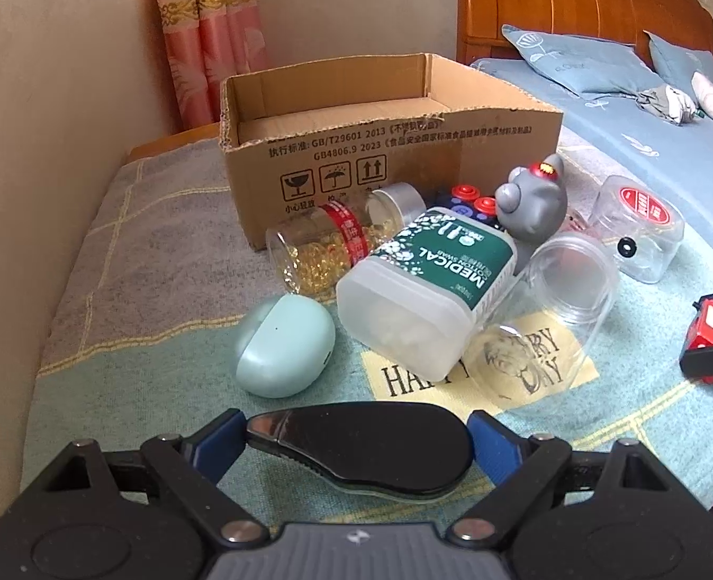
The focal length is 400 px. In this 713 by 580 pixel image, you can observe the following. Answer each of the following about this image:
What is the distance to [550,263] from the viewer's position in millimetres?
191

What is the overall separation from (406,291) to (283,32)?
4.499 feet

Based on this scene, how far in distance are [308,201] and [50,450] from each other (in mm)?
222

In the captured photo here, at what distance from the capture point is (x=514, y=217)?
208 millimetres

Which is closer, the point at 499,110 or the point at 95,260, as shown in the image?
the point at 499,110

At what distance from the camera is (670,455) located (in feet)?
0.460

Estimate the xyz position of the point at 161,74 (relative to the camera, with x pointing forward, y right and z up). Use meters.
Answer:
(0.631, -0.383, 0.435)

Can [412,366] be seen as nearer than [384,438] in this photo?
No

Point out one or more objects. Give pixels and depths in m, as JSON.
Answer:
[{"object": "black case", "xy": [363, 451], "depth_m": 0.126}, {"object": "cardboard box", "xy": [394, 139], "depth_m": 0.236}]

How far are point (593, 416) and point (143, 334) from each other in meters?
0.257

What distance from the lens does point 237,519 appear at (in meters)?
0.061

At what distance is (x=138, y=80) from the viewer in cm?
50.3

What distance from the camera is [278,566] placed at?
48 mm

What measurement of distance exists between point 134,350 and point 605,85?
4.536ft

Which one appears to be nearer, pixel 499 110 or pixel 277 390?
pixel 277 390

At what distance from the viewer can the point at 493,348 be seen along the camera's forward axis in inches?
7.78

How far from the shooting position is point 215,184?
1.069ft

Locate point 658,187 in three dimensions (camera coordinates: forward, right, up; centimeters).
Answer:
(59.1, 59.2, 21.7)
